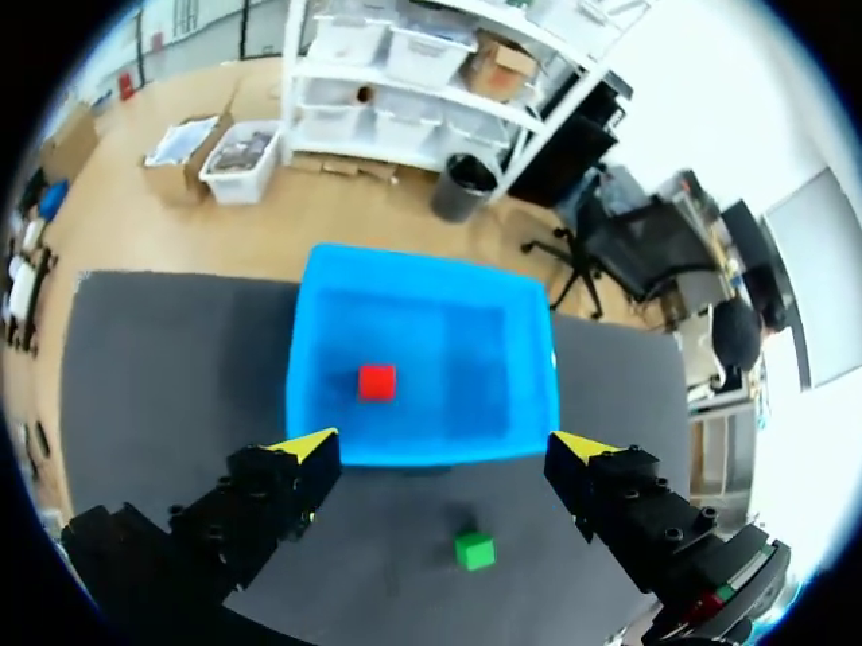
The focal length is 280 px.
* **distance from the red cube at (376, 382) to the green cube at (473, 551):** 19 centimetres
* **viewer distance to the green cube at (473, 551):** 22 centimetres
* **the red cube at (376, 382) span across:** 3 centimetres
